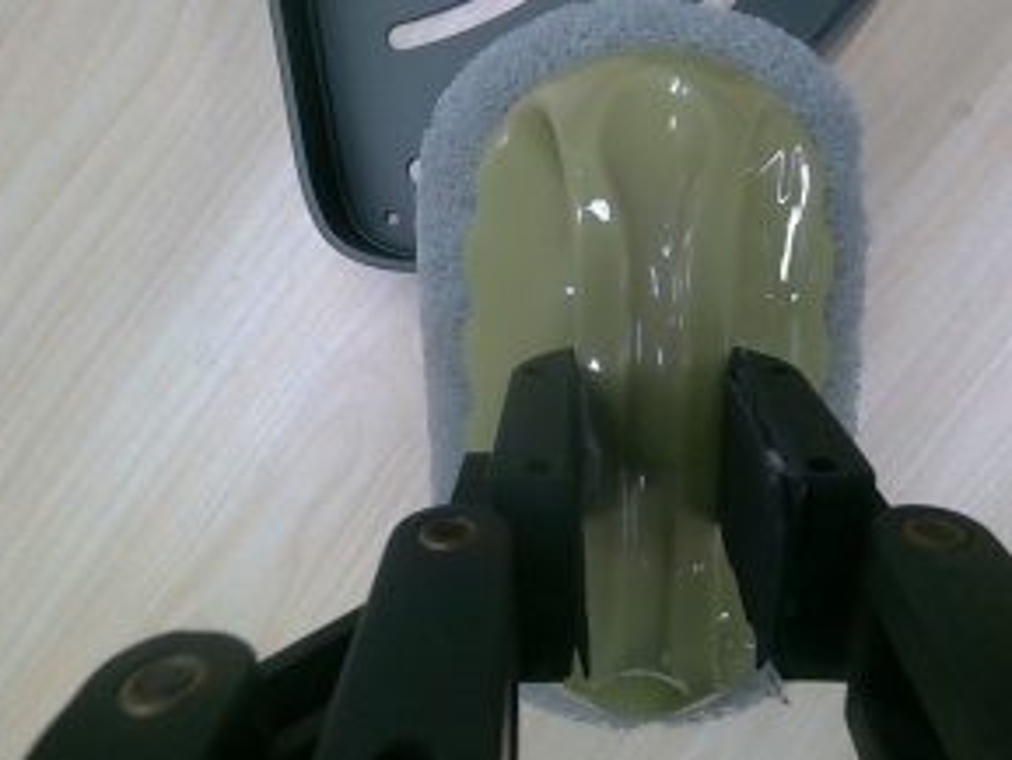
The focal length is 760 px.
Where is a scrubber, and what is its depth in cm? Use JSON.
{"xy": [642, 222], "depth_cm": 9.7}
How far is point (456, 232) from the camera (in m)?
0.124
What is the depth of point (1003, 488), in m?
0.274
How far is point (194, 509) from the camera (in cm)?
25.7
